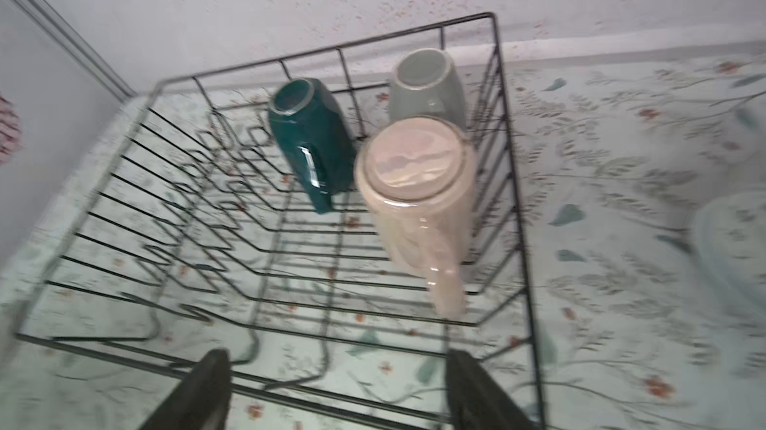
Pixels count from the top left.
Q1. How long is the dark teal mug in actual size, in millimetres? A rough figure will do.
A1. Around 122 mm

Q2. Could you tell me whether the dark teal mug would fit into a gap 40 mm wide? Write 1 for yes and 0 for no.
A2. 0

